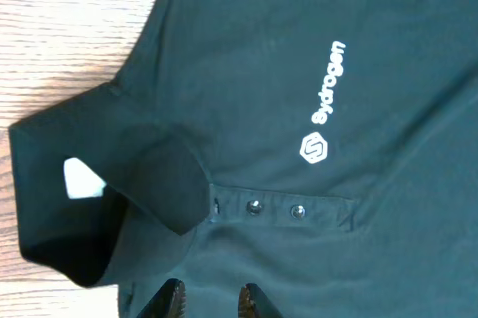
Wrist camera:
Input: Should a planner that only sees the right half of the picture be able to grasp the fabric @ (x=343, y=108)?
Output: yes
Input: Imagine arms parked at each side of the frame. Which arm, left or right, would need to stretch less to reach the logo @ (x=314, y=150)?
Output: right
